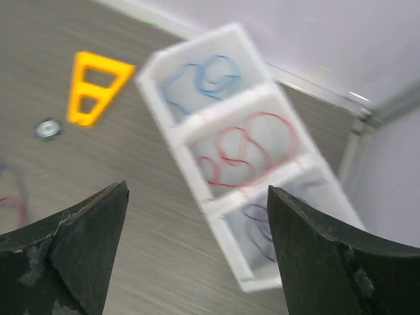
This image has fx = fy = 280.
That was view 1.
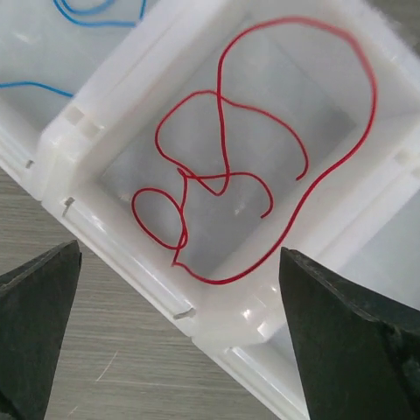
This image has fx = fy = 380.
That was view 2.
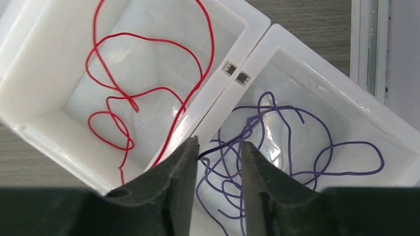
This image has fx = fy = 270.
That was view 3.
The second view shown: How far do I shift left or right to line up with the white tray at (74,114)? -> About 4.6 cm left, I think.
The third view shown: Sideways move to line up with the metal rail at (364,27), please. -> 13.9 cm right.
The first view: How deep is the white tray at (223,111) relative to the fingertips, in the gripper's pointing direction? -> Something like 22.7 cm.
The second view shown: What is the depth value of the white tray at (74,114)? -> Depth: 16.9 cm.
